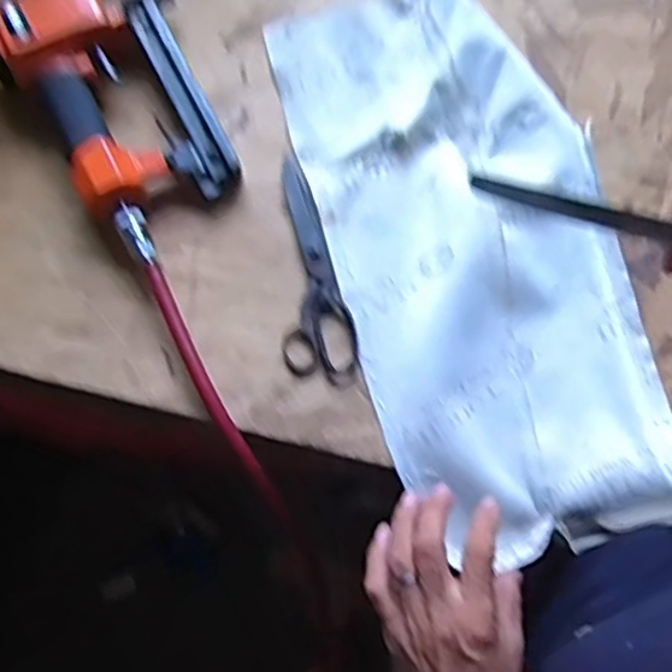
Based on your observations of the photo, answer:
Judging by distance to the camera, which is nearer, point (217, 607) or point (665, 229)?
point (665, 229)

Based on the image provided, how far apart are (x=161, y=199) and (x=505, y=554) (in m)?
0.40

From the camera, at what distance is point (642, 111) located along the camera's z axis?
62.7 cm

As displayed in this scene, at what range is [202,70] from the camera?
0.66m

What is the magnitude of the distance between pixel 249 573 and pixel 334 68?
0.98 meters

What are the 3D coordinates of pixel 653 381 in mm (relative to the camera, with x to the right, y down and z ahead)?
(245, 35, 557)

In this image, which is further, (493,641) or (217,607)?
(217,607)

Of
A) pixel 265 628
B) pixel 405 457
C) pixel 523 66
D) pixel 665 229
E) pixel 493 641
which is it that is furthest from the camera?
pixel 265 628

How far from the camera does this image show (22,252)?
61.7 cm

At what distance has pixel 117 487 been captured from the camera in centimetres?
134.8

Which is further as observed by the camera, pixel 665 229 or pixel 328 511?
pixel 328 511

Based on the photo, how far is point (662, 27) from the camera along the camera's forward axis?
65.8 centimetres

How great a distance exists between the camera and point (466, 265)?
22.94 inches

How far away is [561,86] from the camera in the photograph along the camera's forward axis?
63.5 cm

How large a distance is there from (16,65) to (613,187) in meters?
0.52

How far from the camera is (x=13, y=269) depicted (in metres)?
0.61

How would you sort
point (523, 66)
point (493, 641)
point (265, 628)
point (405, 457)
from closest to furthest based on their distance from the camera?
1. point (493, 641)
2. point (405, 457)
3. point (523, 66)
4. point (265, 628)

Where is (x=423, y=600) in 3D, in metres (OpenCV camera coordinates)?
(0.056, 0.170, 0.473)

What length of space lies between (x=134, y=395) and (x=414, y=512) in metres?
0.24

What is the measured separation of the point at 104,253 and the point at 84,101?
127mm

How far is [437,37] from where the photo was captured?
633mm

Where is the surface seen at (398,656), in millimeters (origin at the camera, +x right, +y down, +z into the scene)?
(41, 210, 484)

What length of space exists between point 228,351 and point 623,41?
449 millimetres
